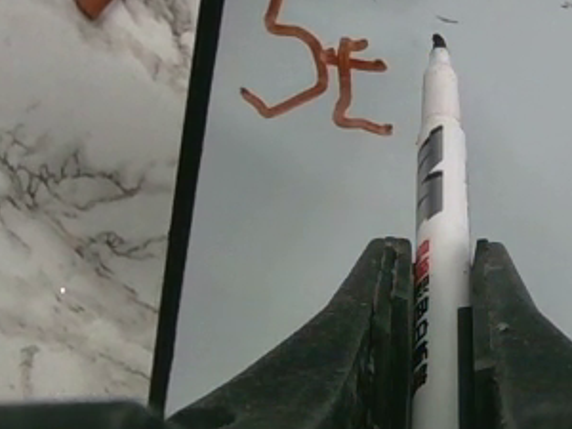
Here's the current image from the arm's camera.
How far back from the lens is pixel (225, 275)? Approx. 26.0 cm
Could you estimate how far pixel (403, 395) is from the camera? Approx. 11.6 cm
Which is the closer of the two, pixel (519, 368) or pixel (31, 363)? Pixel (519, 368)
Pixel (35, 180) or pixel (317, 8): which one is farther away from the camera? Pixel (35, 180)
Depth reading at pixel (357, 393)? Approx. 8.3 cm
